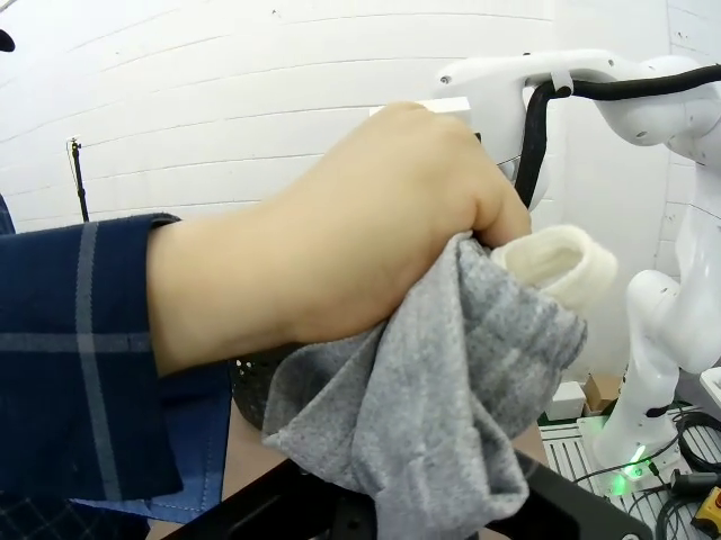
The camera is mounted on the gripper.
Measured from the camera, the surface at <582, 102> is 1.35 meters away.
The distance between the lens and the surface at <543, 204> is 1.54 meters.
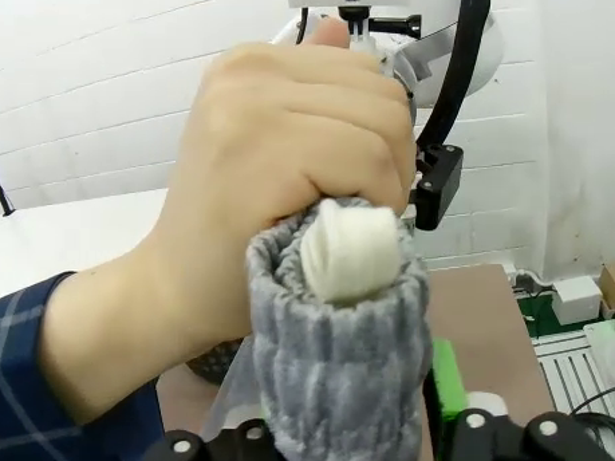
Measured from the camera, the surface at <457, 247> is 1.85 meters away.
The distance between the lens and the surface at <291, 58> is 0.17 meters.
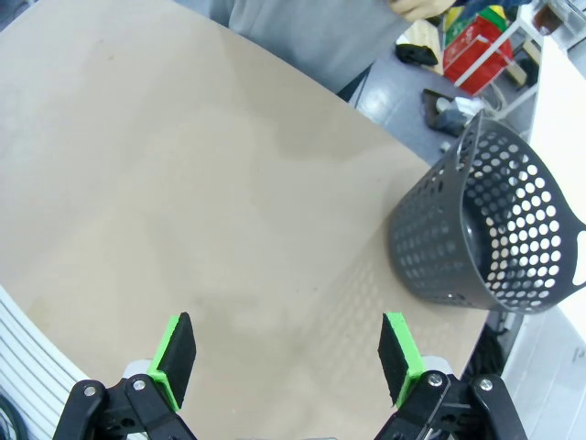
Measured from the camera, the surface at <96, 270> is 0.40 meters away.
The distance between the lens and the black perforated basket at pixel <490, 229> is 0.53 meters.
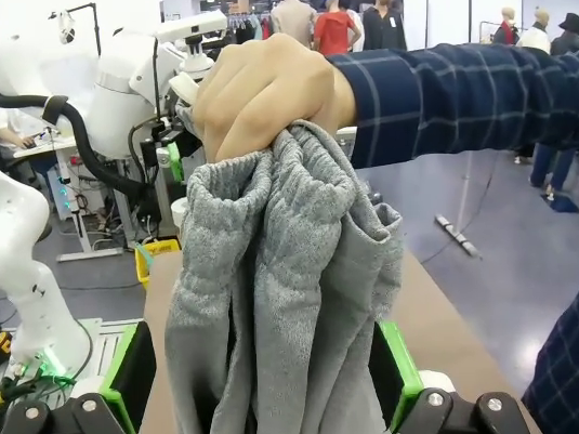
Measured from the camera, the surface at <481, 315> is 1.82 meters away.
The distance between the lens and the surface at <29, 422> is 0.08 meters.
